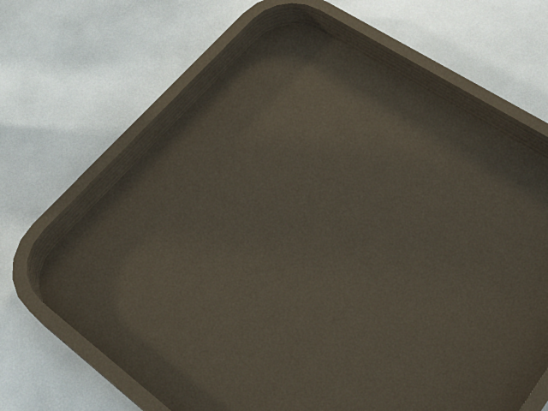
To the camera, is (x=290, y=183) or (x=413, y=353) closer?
(x=413, y=353)

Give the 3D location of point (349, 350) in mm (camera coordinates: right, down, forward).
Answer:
(36, 68, 380)

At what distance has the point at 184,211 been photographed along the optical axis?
42.2 centimetres

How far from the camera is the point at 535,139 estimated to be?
41.2 cm

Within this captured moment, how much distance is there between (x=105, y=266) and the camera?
0.411 meters

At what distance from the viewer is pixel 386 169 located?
0.424 metres

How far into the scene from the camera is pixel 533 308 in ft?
1.255

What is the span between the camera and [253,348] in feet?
1.262

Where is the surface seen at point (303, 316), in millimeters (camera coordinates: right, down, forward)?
(14, 53, 390)

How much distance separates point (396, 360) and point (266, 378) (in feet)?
0.199

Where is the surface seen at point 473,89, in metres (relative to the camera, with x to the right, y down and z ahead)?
(0.104, -0.060, 0.421)

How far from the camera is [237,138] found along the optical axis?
1.445 feet

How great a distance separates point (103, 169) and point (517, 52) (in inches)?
9.34

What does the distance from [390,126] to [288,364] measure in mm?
141

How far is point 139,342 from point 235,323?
0.154 ft

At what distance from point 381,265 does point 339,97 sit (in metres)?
0.103

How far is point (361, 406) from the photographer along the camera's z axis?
1.208 feet

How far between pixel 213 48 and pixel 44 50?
11.0 centimetres

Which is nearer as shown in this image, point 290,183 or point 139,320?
point 139,320

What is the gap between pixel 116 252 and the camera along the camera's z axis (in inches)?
16.32
